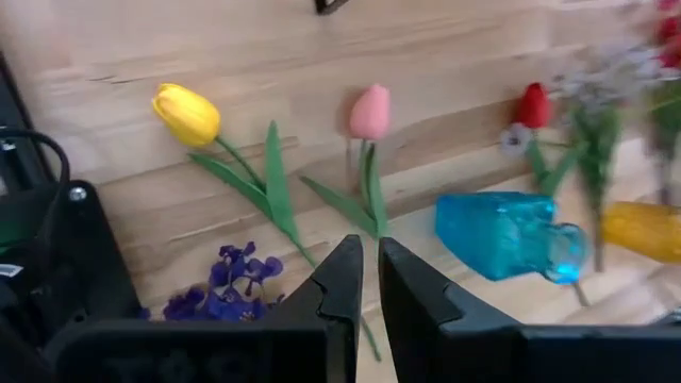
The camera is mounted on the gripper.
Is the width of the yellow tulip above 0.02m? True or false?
true
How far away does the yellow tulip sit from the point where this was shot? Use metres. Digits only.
0.228
